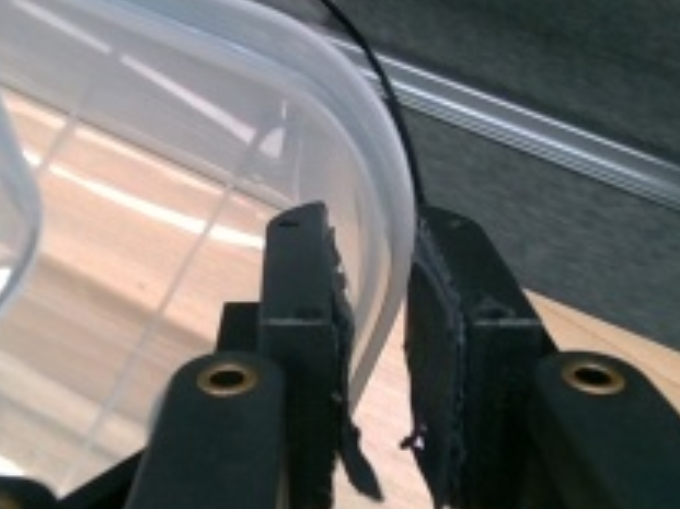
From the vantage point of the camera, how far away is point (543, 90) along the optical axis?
115.6 centimetres

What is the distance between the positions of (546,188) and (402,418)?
90.9cm

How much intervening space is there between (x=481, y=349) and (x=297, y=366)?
19mm

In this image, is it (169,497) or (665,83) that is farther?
(665,83)

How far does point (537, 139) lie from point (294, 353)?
1091 mm

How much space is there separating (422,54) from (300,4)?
22.4 centimetres

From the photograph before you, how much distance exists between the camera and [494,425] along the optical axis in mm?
77

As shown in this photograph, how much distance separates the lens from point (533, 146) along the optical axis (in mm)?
1100

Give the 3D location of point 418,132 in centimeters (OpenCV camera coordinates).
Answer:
(12.0, -18.8, 109.9)

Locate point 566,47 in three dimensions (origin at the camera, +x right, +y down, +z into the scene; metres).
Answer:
(0.381, -0.350, 1.200)

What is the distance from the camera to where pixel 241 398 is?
6.6 centimetres

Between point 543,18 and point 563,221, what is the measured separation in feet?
1.320

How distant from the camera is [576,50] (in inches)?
47.22

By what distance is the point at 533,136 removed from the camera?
1108 mm

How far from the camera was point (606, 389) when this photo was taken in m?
0.069

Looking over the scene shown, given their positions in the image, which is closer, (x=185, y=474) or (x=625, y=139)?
(x=185, y=474)

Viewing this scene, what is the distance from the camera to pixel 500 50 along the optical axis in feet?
3.893

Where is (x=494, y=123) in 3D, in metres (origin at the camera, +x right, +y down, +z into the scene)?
(0.240, -0.206, 1.116)

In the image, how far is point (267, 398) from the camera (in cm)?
6.6

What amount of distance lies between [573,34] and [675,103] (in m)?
0.201
